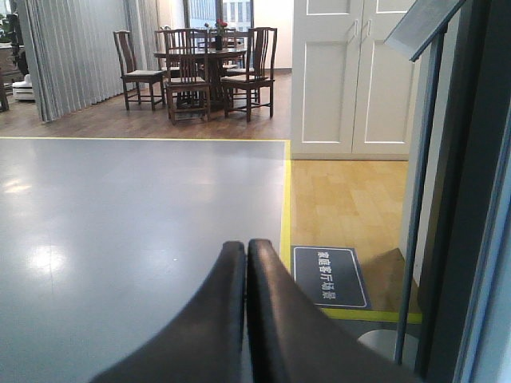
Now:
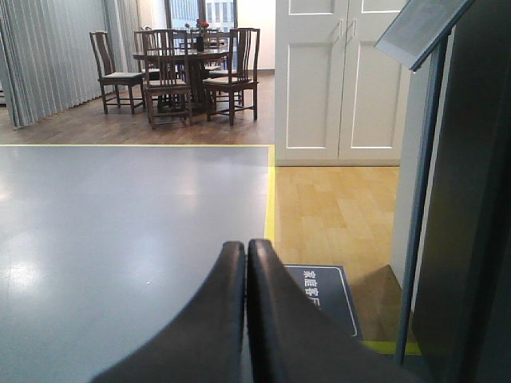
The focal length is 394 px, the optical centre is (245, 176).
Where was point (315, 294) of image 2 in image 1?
[328, 271]
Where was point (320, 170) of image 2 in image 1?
[334, 163]
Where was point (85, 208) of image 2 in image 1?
[113, 195]
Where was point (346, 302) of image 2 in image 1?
[357, 278]
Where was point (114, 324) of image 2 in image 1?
[146, 293]
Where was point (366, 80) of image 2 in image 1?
[379, 78]
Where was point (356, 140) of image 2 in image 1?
[369, 135]
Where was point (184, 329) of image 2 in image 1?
on the gripper
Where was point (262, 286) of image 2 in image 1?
on the gripper
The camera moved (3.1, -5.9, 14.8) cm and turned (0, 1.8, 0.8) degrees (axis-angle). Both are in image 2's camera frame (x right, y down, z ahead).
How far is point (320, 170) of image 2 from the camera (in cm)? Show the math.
Match in image 1: (334, 163)
Lens distortion: small
With the camera's turn undone = (334, 163) rotated by (0, -1.8, -0.8) degrees = (321, 162)
Disparity in y = 162 - 170 = -8 px, too small to triangulate
Depth ≈ 280.0 cm
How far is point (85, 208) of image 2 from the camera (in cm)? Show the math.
Match in image 1: (113, 195)
Lens distortion: small
With the camera's turn undone = (113, 195) rotated by (0, -1.8, -0.8) degrees = (99, 197)
Disparity in x = 99 - 85 = 14 px
Pixels from centre = 99 - 245 = -146 px
Depth = (focal length × move right - pixels from centre × move ahead) / disparity = (394 × 3.1 - (-146) × 14.8) / 14 = (1221.4 - (-2160.8)) / 14 = 3382.2 / 14 = 241.6 cm
